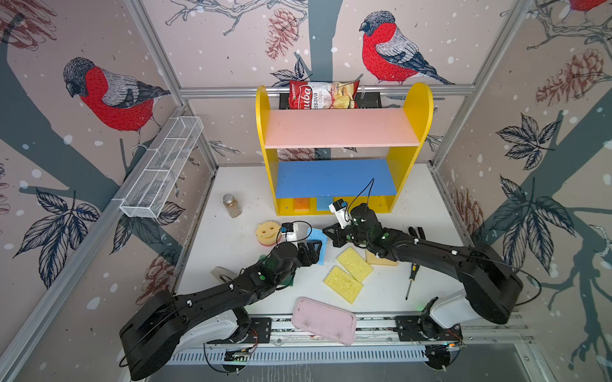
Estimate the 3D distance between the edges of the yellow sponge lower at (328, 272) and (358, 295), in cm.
12.9
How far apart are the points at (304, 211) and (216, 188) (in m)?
0.469
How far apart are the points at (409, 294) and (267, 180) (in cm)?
64.9
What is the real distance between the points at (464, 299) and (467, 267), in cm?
10.6
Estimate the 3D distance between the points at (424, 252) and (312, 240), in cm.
38.7
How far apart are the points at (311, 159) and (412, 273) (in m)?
0.720
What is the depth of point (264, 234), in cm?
94.1
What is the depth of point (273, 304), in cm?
80.6
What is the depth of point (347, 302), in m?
0.807
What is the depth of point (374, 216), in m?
0.663
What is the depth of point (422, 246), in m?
0.556
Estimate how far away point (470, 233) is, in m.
1.013
